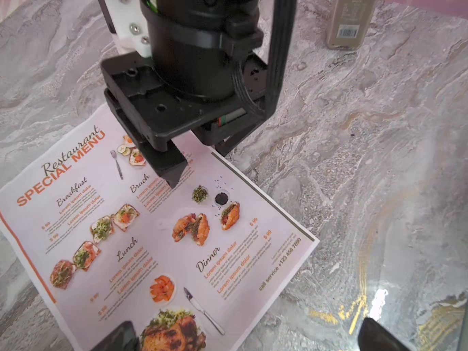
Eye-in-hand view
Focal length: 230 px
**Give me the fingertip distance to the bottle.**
311 millimetres

